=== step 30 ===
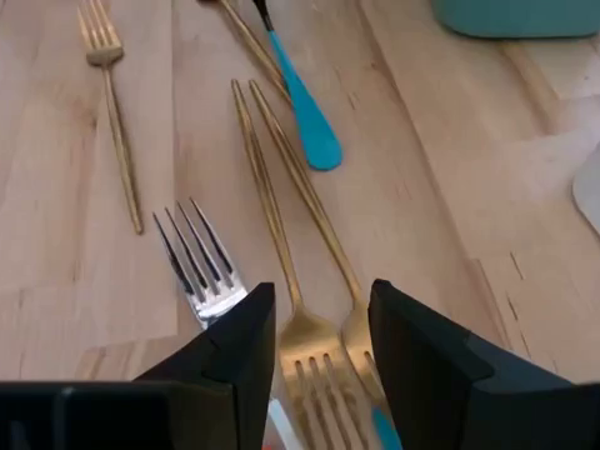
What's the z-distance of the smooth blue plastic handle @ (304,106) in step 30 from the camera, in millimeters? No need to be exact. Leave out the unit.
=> 238
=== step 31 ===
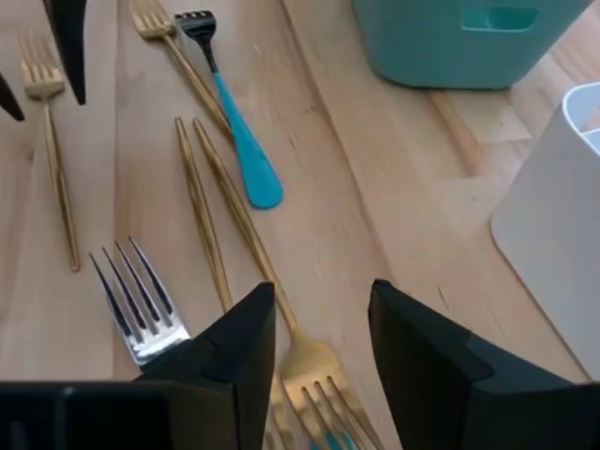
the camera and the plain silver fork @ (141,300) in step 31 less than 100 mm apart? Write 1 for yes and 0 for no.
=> 0
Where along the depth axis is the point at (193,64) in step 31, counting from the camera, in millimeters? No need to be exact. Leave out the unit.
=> 291
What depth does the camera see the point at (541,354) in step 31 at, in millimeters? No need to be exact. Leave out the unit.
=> 195
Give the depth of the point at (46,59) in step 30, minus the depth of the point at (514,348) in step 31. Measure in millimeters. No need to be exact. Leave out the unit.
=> 73
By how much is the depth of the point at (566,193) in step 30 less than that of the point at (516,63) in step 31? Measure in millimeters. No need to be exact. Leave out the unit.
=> 65
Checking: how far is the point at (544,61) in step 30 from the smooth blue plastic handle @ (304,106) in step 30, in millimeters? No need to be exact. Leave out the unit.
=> 161
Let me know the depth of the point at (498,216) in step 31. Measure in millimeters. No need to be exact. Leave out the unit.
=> 225
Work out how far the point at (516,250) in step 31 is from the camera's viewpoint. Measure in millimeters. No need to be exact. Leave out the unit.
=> 215
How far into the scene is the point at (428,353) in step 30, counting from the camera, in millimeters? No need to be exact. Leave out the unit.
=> 73
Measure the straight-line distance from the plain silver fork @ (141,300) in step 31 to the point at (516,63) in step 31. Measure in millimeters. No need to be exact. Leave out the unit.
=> 280
